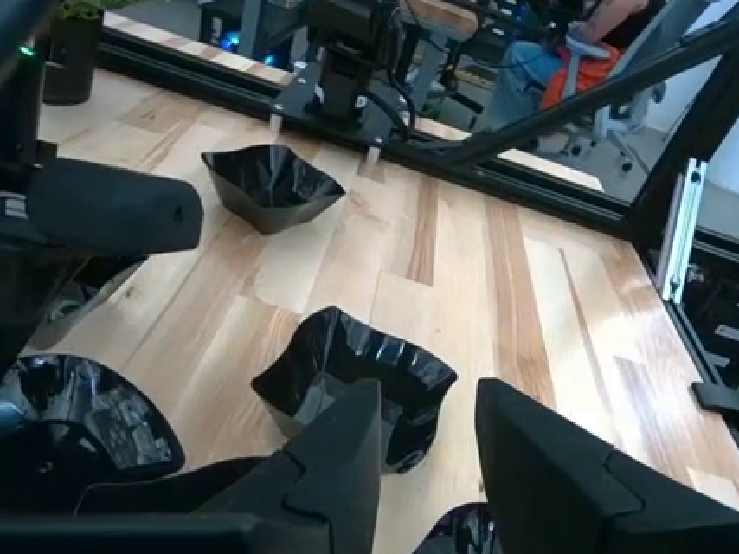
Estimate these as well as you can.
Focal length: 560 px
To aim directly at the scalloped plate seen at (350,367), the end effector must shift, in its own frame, down.
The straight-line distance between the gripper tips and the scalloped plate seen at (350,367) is 21.0 centimetres.
